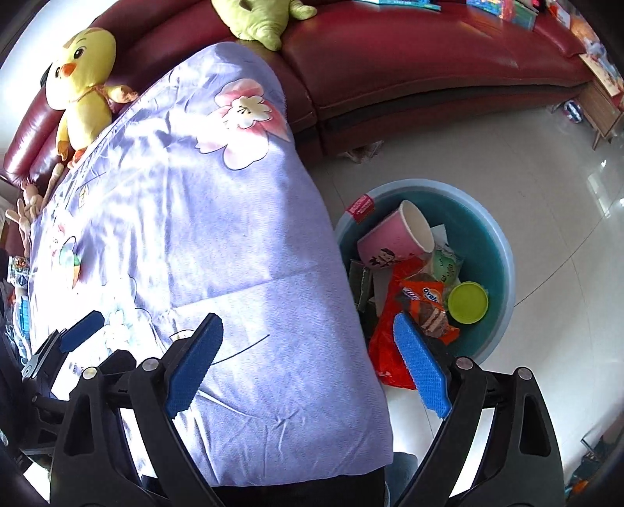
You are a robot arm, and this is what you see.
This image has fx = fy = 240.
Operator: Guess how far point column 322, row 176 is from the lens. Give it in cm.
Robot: Roughly 78.1 centimeters from the viewpoint.
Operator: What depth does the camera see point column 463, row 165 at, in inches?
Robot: That's 27.1 inches.
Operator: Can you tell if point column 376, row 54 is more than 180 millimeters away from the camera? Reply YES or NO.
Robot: YES
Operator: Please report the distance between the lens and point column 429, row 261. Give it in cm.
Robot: I'd estimate 27.8 centimeters.
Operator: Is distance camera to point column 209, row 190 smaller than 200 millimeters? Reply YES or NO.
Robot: NO
